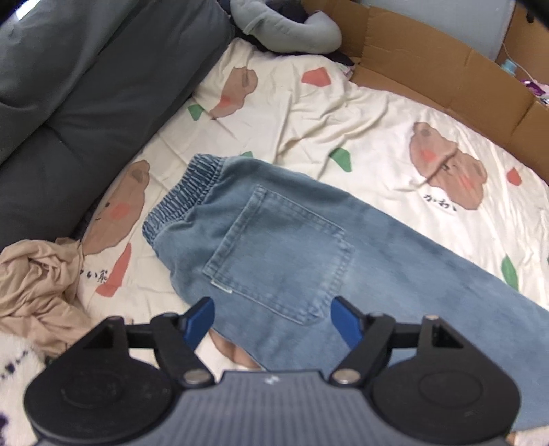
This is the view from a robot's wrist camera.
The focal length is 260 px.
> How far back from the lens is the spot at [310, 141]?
It's roughly 17.2 in from the lens.
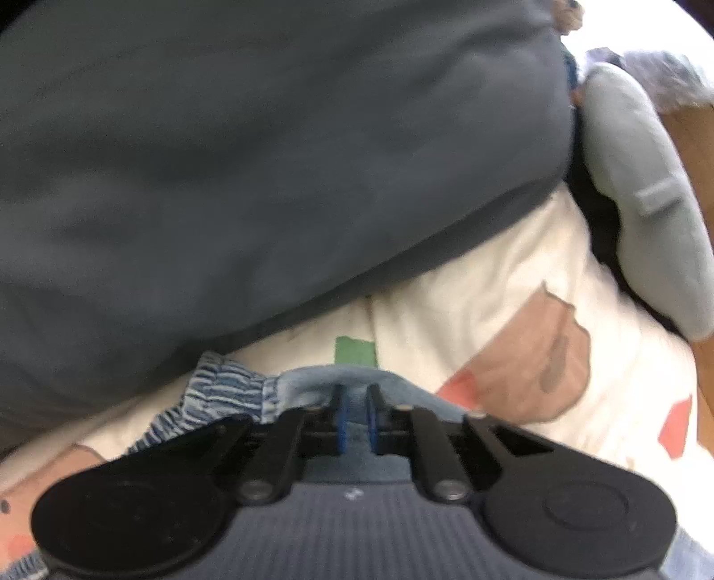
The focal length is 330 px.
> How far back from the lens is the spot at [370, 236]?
It's roughly 5.9 in from the lens.
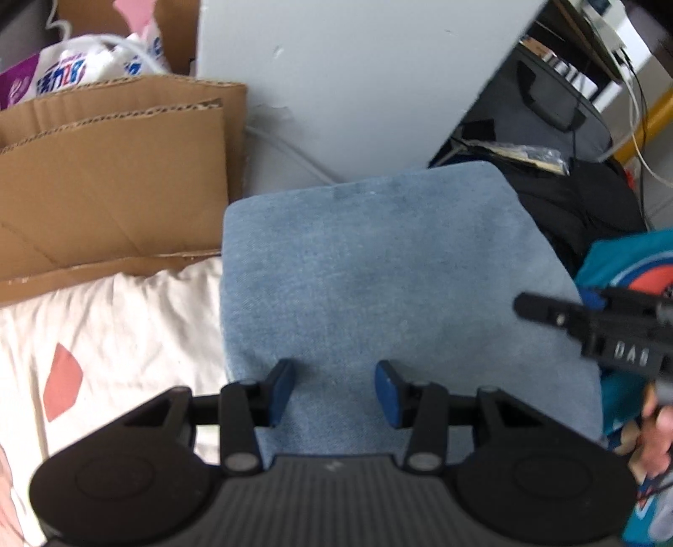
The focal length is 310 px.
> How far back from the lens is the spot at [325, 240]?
It's roughly 7.5 in from the lens.
